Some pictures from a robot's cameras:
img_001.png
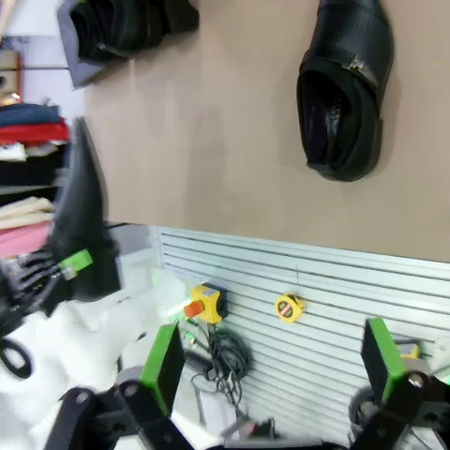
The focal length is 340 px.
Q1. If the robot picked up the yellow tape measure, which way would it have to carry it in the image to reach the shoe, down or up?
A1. Up

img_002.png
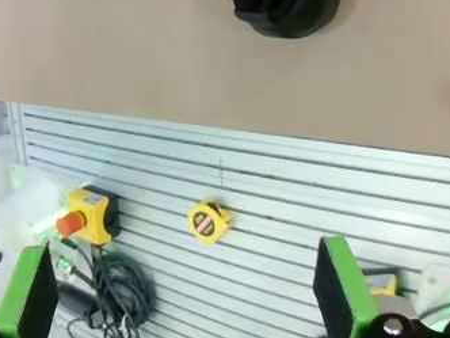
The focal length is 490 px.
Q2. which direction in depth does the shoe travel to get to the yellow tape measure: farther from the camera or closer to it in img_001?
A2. Farther

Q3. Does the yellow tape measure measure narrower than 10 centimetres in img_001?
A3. Yep

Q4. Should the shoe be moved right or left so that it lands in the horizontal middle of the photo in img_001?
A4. Left

